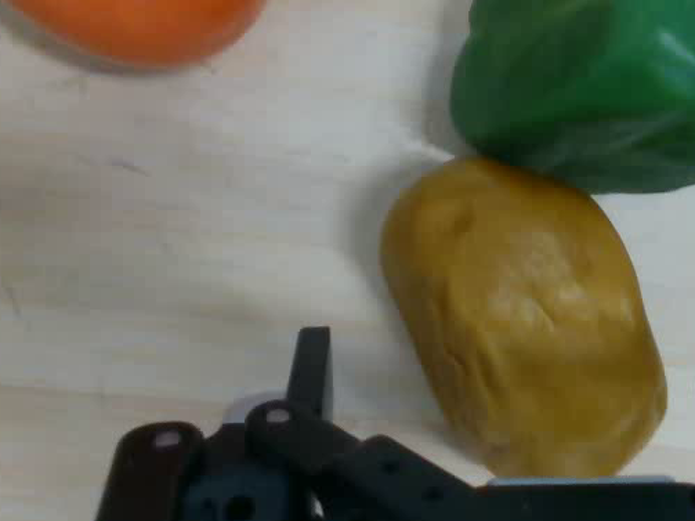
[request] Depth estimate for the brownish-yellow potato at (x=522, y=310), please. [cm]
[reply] 19.7 cm
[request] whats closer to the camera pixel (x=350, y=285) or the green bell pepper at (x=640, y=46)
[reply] the green bell pepper at (x=640, y=46)
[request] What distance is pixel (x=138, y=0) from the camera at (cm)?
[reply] 19.6 cm
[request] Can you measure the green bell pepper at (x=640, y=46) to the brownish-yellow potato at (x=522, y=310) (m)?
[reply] 0.065 m
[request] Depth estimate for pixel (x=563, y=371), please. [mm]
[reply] 198 mm
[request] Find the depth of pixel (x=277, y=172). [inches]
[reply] 9.4 in
